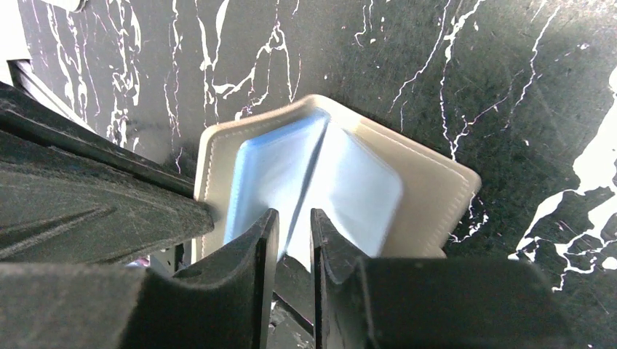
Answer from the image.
[request] Estimate the distance between the camera and pixel [312, 121].
[A] 11.4 inches [B] 5.7 inches
[reply] B
[request] For pixel [301, 201] and pixel [413, 91], how much farther from the camera is the first?
[A] 1.4 inches [B] 2.2 inches
[reply] A
[request] Give me the depth of pixel [472, 105].
[A] 4.8 inches [B] 6.8 inches [C] 3.4 inches
[reply] A
[request] So is pixel [249, 313] further from the camera than 1.9 inches, would you say?
[A] Yes [B] No
[reply] A
